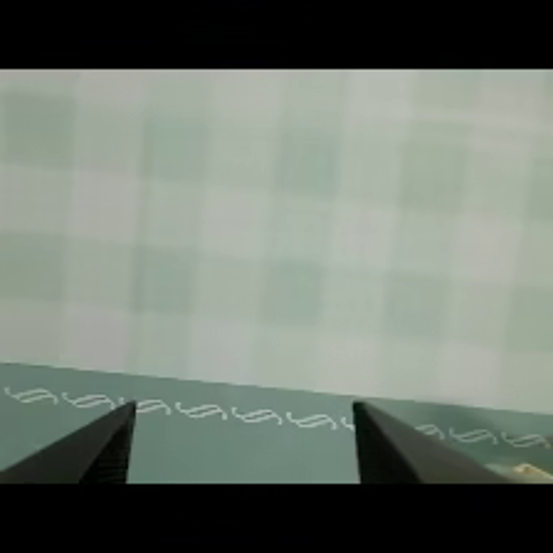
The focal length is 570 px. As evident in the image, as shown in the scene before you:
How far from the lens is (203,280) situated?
36.2 cm

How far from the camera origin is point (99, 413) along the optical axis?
0.369m

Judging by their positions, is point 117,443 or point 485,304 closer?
point 117,443

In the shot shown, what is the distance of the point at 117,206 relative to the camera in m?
0.352

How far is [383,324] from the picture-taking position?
371mm

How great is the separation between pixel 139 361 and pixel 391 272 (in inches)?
6.82

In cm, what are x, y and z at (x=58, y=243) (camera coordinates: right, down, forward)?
(-11.4, -4.0, 35.3)

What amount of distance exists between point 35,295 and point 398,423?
25.8 centimetres

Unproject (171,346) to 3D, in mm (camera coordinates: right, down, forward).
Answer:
(-44, 26, 367)

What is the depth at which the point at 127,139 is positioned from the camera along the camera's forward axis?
345 millimetres

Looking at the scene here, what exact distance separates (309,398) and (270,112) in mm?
184

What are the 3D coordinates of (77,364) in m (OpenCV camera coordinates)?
(-0.105, 0.037, 0.364)

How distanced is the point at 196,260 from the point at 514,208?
0.680 feet

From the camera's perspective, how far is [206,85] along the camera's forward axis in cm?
34.1

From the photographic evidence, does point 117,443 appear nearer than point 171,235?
Yes

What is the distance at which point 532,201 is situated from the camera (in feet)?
1.197

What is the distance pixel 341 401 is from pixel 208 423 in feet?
0.294

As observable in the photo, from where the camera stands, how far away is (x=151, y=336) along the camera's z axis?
365mm

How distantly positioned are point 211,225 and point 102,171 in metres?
0.074

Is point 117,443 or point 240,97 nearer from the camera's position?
point 117,443

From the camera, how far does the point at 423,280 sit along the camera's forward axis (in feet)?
1.211
